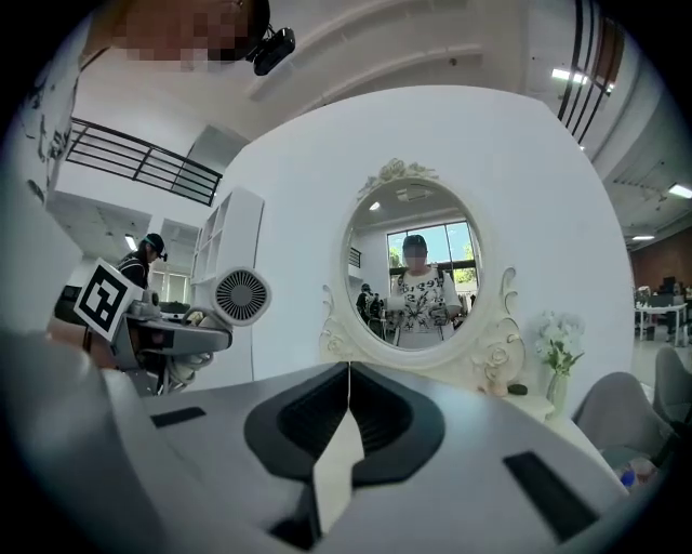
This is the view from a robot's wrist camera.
| the surface at (359, 269) to the surface at (350, 246) dist (m) | 0.102 |
| larger camera distance the dryer at pixel (240, 295) or the surface at (226, 159) | surface at (226, 159) |
| camera-to-surface at (322, 211) distance (m) | 0.724 |
| lens-to-surface at (359, 269) distance (m) | 0.600 |
| camera depth of the surface at (351, 274) (m) | 0.610 |
| dist the dryer at pixel (240, 295) to the surface at (351, 274) (m) | 0.466 |
| the surface at (350, 246) distance from lens (m) | 0.625 |
